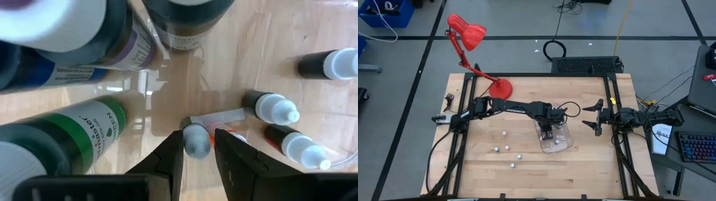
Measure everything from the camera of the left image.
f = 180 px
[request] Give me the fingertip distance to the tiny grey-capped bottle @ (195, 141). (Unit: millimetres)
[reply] From the fingertips, the distance to the tiny grey-capped bottle @ (195, 141) comes to 14 mm.
